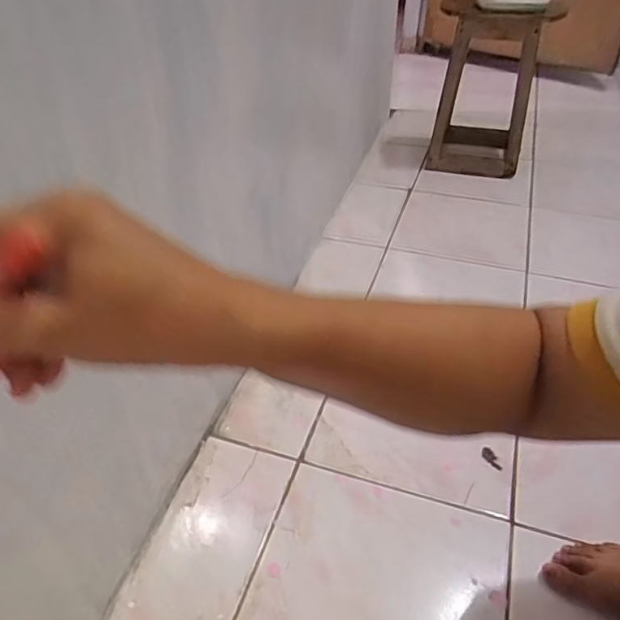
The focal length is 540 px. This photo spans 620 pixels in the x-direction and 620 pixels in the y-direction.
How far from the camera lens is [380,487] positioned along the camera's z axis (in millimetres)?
758

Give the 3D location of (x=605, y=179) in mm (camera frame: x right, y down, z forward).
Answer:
(873, -383, 1619)

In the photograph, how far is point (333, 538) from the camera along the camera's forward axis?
0.703 m

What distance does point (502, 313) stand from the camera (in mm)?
354

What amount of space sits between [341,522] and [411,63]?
1924 millimetres

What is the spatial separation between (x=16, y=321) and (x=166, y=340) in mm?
57

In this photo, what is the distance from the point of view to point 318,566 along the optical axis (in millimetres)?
676

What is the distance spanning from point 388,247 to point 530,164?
67.4 cm

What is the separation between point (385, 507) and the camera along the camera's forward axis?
735mm

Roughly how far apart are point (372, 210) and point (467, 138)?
0.472m

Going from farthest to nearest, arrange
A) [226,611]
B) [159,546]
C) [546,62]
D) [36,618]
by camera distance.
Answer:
[546,62], [159,546], [226,611], [36,618]

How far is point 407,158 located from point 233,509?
46.90 inches

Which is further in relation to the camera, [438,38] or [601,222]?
[438,38]

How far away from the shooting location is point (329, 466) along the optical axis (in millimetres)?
789

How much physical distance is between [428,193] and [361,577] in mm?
993

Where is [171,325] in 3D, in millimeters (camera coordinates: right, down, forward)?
(-59, 7, 228)

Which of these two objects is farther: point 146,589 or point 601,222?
point 601,222

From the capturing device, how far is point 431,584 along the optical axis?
0.670 m

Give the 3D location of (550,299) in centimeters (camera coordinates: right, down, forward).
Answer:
(50.3, -2.2, 114.1)

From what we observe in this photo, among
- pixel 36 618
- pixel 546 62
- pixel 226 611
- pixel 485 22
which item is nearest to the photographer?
pixel 36 618

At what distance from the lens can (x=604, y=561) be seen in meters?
0.652

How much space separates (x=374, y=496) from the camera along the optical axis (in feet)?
2.453

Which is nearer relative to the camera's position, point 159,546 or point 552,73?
point 159,546
